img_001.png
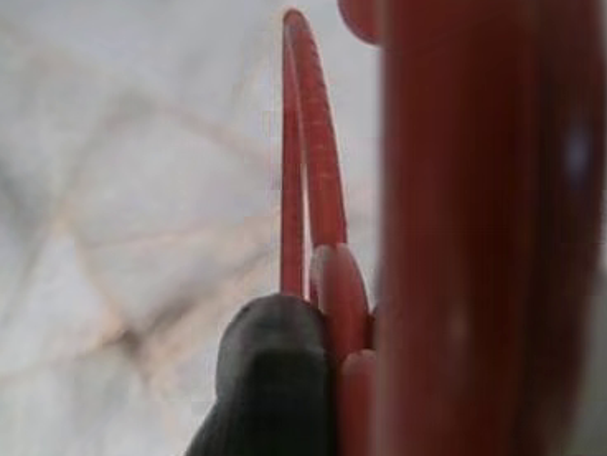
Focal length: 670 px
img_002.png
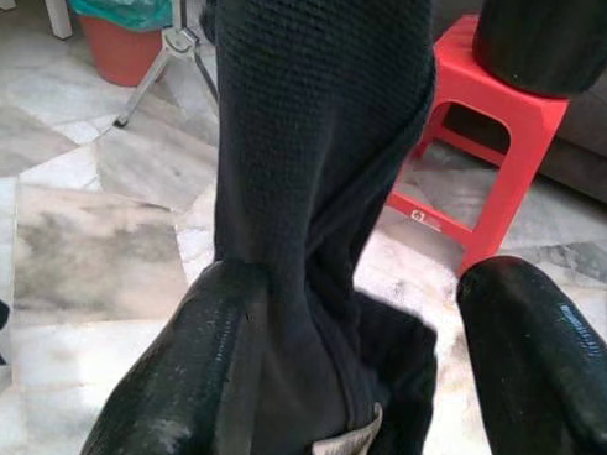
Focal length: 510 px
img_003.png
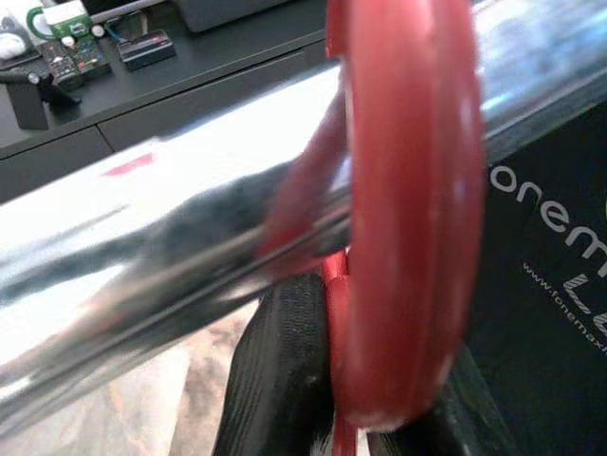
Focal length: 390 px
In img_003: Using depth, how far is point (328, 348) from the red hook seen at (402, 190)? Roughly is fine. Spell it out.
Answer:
Twenty-nine millimetres.
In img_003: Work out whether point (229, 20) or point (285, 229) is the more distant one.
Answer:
Point (229, 20).
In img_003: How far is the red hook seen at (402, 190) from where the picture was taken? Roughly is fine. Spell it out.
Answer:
Fifty-four millimetres.
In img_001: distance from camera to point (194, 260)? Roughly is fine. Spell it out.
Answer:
Six hundred forty-nine millimetres.
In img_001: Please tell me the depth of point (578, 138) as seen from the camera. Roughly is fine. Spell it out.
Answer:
Seventy-six millimetres.
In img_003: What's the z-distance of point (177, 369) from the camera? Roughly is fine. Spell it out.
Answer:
Nine hundred thirty millimetres.
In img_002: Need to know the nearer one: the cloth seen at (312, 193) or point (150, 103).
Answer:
The cloth seen at (312, 193).
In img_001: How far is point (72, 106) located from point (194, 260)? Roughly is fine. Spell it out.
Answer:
One hundred ninety-nine millimetres.
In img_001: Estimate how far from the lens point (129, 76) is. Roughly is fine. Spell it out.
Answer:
Six hundred fifty-nine millimetres.
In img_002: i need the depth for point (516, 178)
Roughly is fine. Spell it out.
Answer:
Nine hundred forty-three millimetres.
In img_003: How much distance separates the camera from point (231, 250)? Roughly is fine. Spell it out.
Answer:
Sixty-eight millimetres.
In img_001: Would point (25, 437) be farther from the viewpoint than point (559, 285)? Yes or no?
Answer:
Yes.
